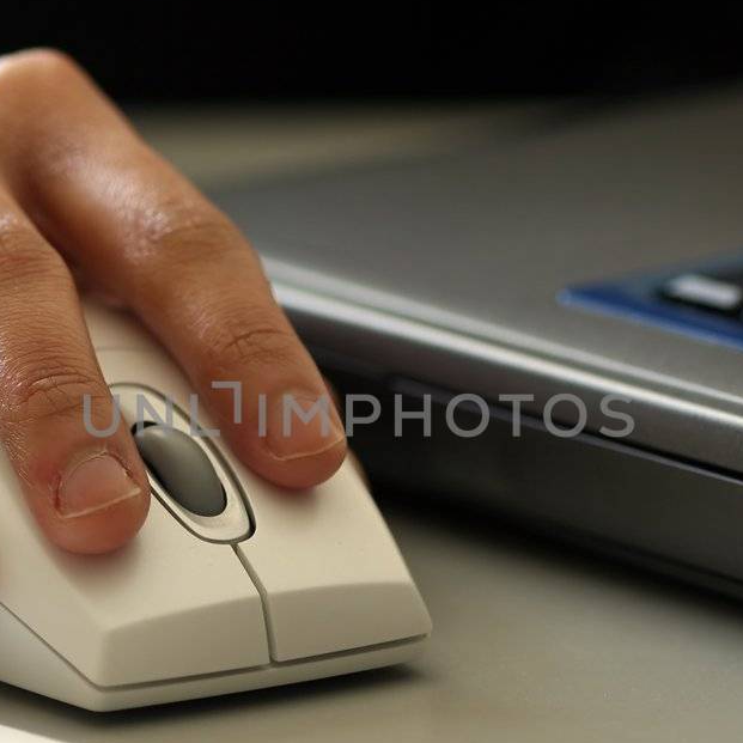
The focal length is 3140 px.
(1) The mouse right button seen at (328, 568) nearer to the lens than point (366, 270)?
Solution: yes
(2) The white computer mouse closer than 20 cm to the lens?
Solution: no
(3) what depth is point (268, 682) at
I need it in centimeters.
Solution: 45.9 cm
